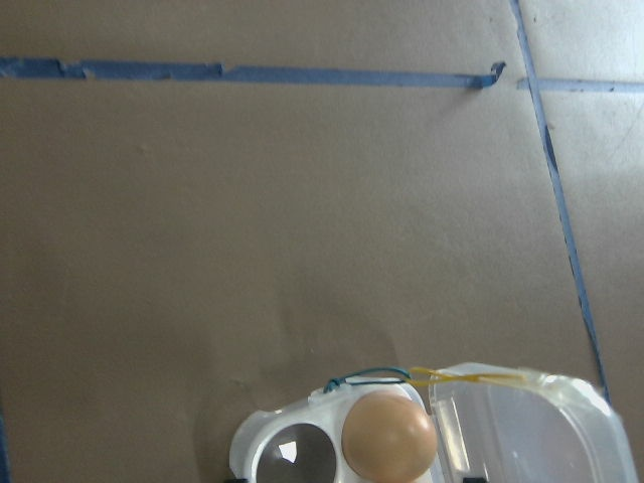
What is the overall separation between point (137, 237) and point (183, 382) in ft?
0.248

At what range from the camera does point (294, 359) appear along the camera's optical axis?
0.854 feet

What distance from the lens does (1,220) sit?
0.208 metres

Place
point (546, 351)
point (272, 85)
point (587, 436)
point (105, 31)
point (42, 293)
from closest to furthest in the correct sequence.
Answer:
point (587, 436) < point (42, 293) < point (105, 31) < point (272, 85) < point (546, 351)

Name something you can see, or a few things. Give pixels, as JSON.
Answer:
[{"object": "yellow-blue wire", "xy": [443, 374]}]

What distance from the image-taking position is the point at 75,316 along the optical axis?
21.6 cm

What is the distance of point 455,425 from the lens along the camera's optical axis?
0.257m

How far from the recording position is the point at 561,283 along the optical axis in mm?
371

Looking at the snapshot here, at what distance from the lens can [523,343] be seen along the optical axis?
1.124ft

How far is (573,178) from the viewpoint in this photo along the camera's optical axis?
39.8 centimetres

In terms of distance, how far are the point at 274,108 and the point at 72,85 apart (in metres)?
0.106

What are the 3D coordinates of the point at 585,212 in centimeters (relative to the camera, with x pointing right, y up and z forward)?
(22.4, 2.7, 39.8)

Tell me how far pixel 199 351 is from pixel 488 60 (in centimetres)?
30.8

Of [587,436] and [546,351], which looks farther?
[546,351]

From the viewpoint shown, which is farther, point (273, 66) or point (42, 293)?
point (273, 66)

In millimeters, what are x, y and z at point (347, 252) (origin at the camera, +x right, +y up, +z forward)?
(15, -5, 286)

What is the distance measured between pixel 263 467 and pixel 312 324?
0.262 ft

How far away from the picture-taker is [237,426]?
0.790 feet
